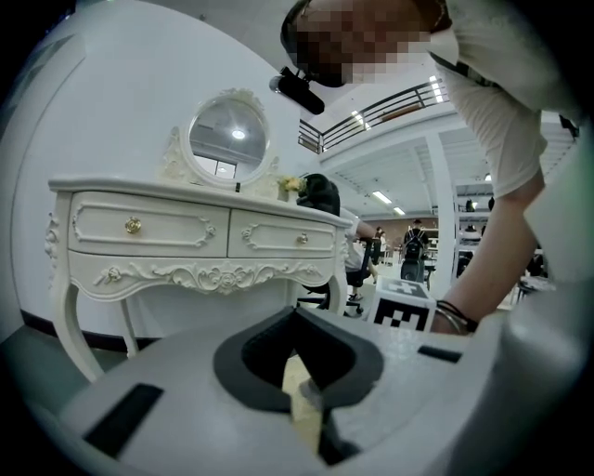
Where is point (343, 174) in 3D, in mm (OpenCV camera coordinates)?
(1476, -1955, 3993)

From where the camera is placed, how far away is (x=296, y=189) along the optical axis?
87.6 cm

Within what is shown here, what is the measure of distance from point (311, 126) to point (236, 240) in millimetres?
4514

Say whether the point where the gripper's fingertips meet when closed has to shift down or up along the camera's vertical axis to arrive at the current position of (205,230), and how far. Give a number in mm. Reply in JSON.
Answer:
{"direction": "up", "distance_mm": 70}

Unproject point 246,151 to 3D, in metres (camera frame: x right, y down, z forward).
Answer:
(-0.314, -0.543, 0.771)

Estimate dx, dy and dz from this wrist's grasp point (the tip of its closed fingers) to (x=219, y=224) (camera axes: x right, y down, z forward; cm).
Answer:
(-19.1, -8.4, 19.8)

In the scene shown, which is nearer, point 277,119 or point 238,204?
point 238,204

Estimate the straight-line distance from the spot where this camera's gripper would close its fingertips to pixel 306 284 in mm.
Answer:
357

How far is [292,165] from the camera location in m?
0.947

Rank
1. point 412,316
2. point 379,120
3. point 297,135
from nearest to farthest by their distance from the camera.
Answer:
1. point 412,316
2. point 297,135
3. point 379,120

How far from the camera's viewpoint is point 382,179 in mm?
3829

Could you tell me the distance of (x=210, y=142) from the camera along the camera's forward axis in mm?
635

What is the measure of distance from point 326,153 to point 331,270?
380.1 cm

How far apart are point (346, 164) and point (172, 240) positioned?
143.98 inches

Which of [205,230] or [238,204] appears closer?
[205,230]

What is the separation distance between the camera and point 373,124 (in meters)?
2.539

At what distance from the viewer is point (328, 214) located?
1.572ft

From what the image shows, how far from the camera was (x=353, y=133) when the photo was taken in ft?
9.836

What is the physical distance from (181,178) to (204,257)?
20.39 inches

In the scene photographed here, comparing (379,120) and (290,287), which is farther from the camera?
(379,120)

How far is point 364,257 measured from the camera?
1.029 m

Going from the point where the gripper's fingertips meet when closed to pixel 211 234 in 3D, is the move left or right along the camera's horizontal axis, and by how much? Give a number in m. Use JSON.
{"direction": "left", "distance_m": 0.207}

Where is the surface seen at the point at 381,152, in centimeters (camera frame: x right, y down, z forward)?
(175.5, -173.0, 234.3)

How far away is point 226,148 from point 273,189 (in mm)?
382

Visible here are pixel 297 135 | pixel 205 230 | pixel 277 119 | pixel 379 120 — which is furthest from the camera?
pixel 379 120

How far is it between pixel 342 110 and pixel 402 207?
4.753 metres

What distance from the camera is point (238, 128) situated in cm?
73.6
